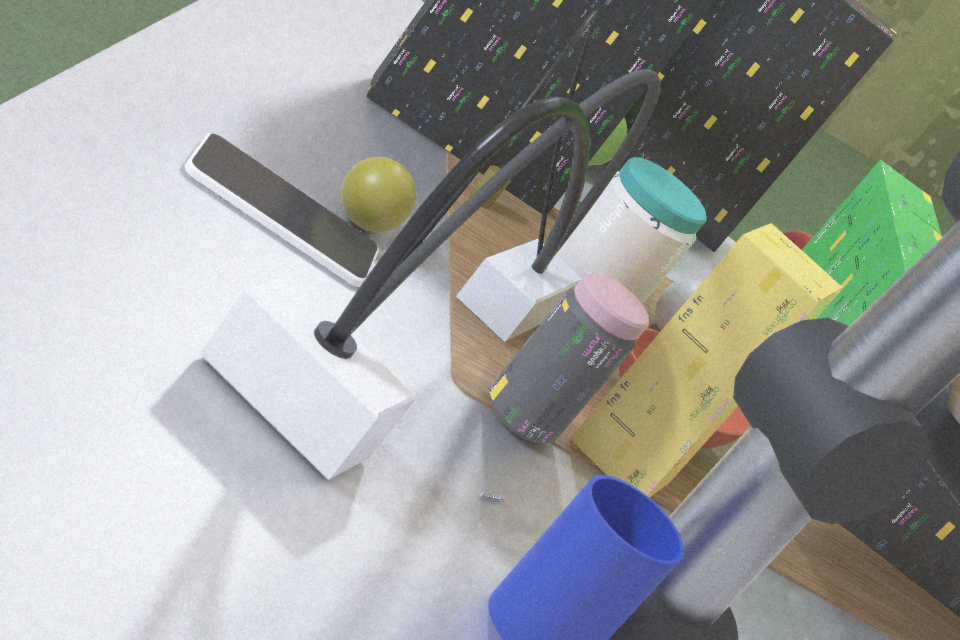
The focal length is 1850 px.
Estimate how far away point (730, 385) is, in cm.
127.7
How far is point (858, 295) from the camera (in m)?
1.509
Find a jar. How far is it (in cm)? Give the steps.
Position in the image: (568, 358)
Endpoints: (510, 429), (626, 288)
Size in the image = √((626 − 510)² + (429 − 288)²) = 183 px
Physical size ≈ 12.7 cm
Distance = focal length × physical size / size in the image = 1850 × 12.7 / 183 = 128.4 cm
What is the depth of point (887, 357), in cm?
107.3
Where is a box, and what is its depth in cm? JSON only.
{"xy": [753, 96], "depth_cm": 180.9}
